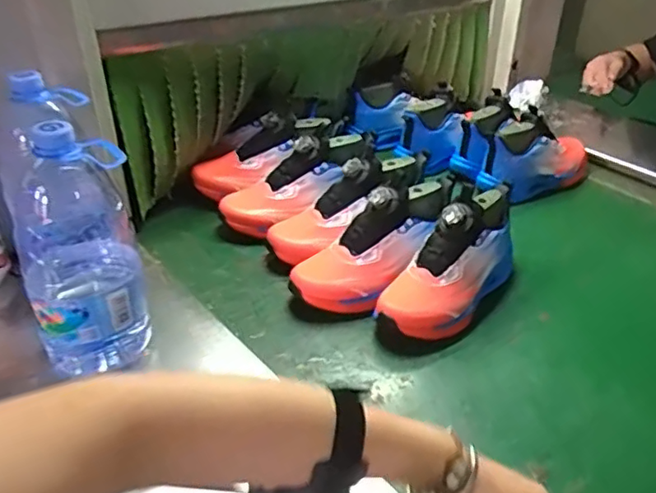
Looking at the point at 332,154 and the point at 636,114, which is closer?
the point at 332,154

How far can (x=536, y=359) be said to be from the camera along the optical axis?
0.692m

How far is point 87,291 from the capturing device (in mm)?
616

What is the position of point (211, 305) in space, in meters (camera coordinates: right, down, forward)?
(-0.145, 0.074, 0.761)

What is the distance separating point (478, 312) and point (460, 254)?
0.087 meters

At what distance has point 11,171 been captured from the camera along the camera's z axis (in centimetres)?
68.6

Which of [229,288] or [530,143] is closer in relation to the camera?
[229,288]

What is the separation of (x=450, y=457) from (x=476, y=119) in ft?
2.471

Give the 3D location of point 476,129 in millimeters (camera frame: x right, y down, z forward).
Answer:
(256, -201, 999)

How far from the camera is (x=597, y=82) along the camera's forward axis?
1228 millimetres

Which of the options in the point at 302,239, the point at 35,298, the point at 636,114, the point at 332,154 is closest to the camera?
the point at 35,298

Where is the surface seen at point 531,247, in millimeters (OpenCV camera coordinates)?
(306, 2, 864)

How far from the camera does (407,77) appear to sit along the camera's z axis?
1.152 m

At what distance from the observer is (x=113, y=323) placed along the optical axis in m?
0.591

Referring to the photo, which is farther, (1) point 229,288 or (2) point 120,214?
(1) point 229,288

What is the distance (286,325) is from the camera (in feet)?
2.402

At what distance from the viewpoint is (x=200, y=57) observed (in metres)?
0.848

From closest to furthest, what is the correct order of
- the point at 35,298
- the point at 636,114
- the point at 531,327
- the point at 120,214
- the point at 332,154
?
the point at 35,298
the point at 120,214
the point at 531,327
the point at 332,154
the point at 636,114

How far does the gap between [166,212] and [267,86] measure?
260mm

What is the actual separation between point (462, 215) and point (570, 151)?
432mm

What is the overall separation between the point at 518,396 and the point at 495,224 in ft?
0.734

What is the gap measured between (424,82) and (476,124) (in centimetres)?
21.4

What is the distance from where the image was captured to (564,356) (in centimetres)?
69.2
